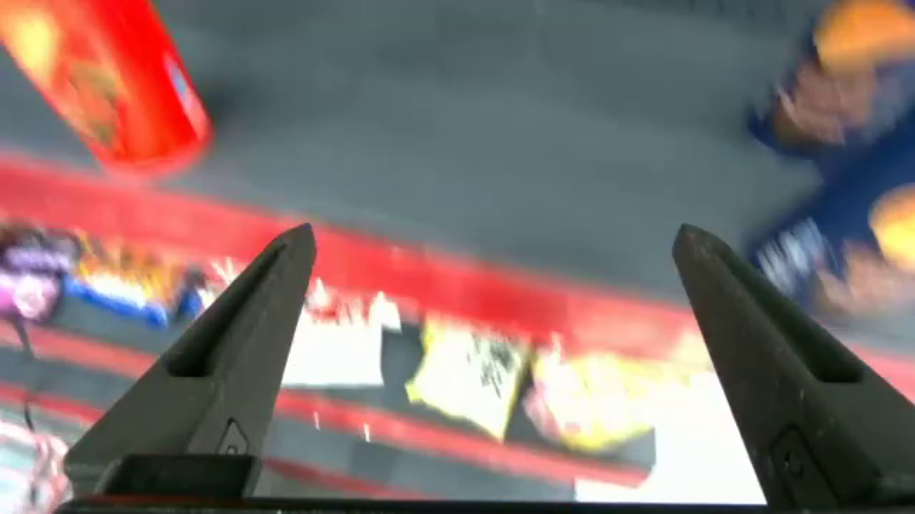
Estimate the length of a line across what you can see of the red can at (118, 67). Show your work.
Real span: about 6.2 cm
Edges: (55, 107), (167, 37)
Span in pixels = sqrt((167 - 55)^2 + (107 - 37)^2) = 132 px
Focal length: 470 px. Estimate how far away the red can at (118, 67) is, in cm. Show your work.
Depth = focal length * real span / span in pixels = 470 * 6.2 / 132 = 22.1 cm
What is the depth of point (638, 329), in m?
0.24
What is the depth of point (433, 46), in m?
0.34
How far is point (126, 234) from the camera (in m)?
0.26
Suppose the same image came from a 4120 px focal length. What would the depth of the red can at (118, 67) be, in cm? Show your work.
Depth = focal length * real span / span in pixels = 4120 * 6.2 / 132 = 193.5 cm
